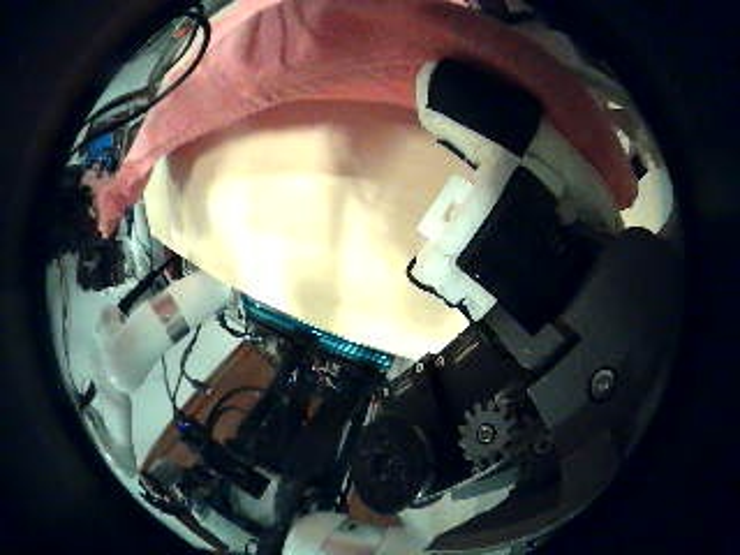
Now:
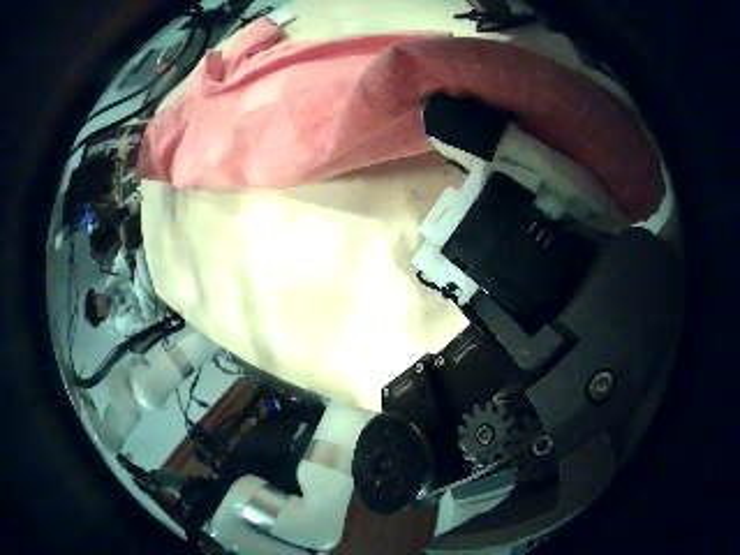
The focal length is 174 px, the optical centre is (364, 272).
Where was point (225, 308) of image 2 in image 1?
[262, 204]
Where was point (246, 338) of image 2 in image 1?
[294, 262]
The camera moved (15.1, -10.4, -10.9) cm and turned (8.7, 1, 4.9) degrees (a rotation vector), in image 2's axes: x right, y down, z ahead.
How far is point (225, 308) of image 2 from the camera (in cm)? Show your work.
In image 1: (262, 204)
Lens distortion: too large to triangulate
Depth by eye ≈ 27.0 cm
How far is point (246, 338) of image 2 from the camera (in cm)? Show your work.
In image 1: (294, 262)
Lens distortion: too large to triangulate
Depth by eye ≈ 28.1 cm
